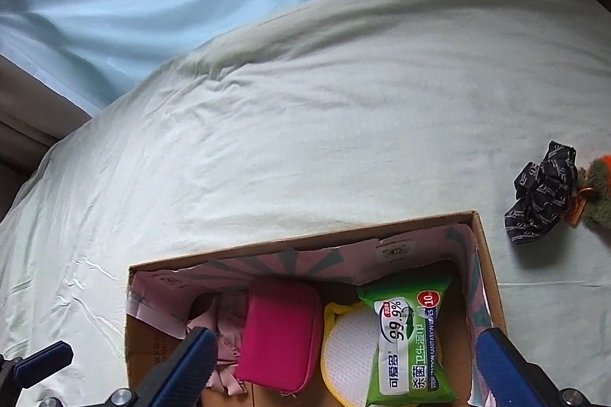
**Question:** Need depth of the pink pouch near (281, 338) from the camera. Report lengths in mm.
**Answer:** ~250 millimeters

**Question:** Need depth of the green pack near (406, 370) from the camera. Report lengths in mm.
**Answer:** ~211 millimeters

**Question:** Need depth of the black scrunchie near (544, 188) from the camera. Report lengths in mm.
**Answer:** ~213 millimeters

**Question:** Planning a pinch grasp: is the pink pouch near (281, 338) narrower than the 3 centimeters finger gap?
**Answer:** Nope

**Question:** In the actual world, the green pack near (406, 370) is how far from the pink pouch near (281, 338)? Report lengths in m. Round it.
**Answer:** ~0.11 meters

